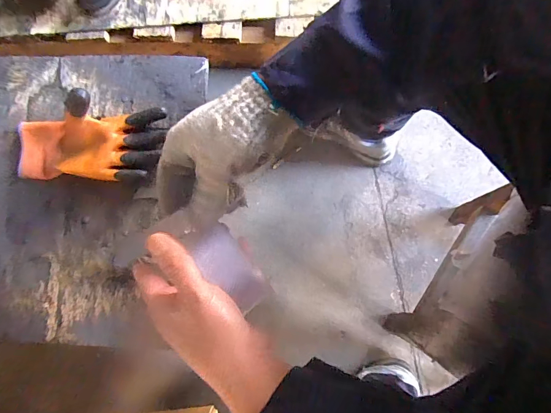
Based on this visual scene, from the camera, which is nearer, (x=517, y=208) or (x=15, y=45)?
(x=517, y=208)

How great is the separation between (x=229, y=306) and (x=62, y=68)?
1.660 feet

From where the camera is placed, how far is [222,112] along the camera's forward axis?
27.0 cm

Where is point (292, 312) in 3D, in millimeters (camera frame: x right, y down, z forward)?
(35, 212, 731)

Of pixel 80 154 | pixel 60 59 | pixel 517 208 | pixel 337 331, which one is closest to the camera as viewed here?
pixel 517 208

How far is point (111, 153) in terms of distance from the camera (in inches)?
20.02

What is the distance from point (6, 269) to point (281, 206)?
49.3 cm

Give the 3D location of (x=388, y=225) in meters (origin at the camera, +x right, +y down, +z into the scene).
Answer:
(0.239, 0.040, 0.775)

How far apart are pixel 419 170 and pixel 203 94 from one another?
0.51 m

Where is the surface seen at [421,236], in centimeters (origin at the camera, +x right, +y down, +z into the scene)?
(30.7, 6.4, 77.0)

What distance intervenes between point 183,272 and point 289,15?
0.68 m

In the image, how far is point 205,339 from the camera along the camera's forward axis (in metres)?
0.25

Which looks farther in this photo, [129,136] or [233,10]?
[233,10]

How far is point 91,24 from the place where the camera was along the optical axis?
29.68 inches

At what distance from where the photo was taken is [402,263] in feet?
2.50

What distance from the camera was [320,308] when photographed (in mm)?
741

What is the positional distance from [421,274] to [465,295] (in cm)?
32.5

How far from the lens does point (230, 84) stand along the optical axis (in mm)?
849

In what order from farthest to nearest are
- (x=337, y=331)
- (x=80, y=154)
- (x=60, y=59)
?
1. (x=337, y=331)
2. (x=60, y=59)
3. (x=80, y=154)

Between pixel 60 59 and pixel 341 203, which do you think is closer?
pixel 60 59

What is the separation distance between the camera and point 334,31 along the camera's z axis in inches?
10.07

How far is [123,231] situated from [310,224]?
397mm

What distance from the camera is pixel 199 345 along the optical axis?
0.25m
